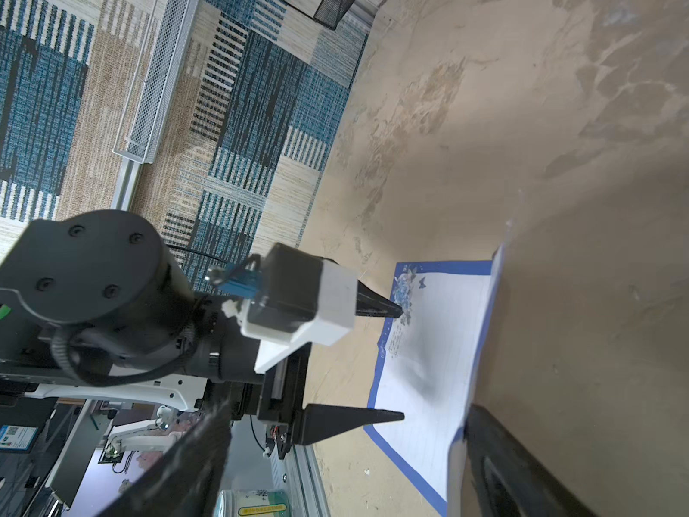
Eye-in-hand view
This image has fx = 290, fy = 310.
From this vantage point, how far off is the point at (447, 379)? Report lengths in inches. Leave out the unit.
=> 8.8
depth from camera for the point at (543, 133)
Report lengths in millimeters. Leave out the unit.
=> 203
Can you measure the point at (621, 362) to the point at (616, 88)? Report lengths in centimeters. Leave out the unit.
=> 14.7
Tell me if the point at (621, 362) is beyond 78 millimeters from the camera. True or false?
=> True
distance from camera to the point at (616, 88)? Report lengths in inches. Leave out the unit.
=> 6.6
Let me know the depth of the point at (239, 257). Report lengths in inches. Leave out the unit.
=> 30.3
